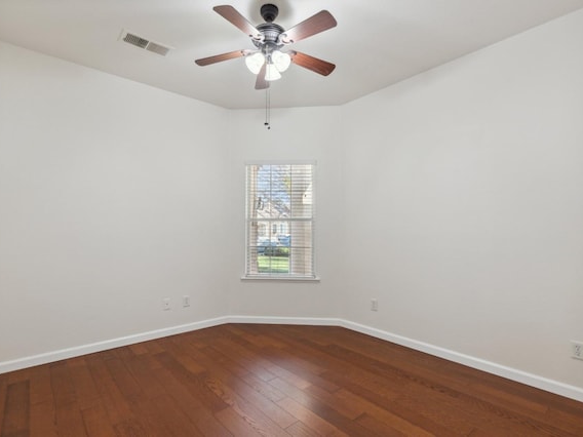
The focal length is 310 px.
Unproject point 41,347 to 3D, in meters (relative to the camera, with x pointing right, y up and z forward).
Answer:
(-2.26, -1.16, 2.75)

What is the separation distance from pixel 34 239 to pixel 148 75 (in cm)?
192

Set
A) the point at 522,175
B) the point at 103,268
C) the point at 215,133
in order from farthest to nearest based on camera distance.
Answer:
1. the point at 215,133
2. the point at 103,268
3. the point at 522,175

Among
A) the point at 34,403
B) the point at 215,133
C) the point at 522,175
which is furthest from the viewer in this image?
the point at 215,133

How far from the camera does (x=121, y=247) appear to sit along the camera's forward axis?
127 inches

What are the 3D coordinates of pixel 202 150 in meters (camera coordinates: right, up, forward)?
(-1.12, 0.86, 3.90)

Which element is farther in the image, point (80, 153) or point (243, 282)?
point (243, 282)

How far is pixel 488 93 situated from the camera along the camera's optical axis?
2.82 m

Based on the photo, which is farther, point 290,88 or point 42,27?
point 290,88

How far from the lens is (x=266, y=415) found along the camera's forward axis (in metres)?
2.07

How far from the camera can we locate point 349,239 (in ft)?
13.0

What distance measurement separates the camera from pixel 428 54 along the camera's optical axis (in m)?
2.92

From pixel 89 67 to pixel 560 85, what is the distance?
407 cm

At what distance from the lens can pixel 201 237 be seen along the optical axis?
3.87 m

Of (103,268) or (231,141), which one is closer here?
(103,268)

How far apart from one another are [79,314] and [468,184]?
3868mm

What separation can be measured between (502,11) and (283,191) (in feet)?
8.67

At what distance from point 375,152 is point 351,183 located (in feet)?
1.53

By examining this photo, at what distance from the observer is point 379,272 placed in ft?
12.0

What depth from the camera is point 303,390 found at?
7.87 ft

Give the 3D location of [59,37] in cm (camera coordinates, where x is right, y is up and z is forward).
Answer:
(-193, 150, 253)

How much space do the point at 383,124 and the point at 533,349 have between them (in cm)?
253

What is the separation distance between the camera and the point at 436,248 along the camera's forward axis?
317 cm
